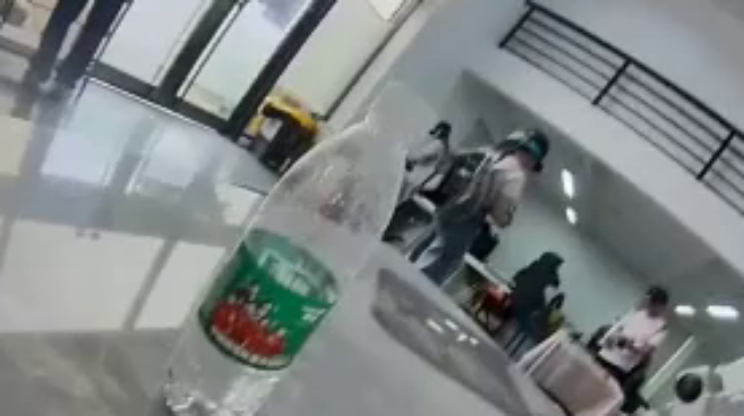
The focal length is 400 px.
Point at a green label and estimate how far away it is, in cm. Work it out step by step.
Position in the image: (267, 299)
Edges: (219, 271), (310, 332)
Size in pixels = √((310 − 219)² + (332 − 271)²) = 110 px
Actual size ≈ 5.9 cm
Depth = focal length × actual size / size in pixels = 400 × 5.9 / 110 = 21.5 cm
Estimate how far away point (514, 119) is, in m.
4.89
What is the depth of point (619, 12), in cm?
402.1
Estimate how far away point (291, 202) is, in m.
0.20
